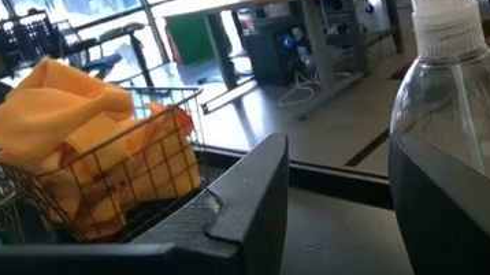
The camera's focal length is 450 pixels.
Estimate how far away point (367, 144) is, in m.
2.41
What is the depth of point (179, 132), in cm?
54.3
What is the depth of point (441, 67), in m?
0.21
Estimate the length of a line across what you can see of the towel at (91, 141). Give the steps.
Real span ≈ 21.3 cm
Opposite edges: (24, 79), (154, 199)
Span in the image = sqrt((154 - 24)^2 + (199 - 79)^2) = 177 px
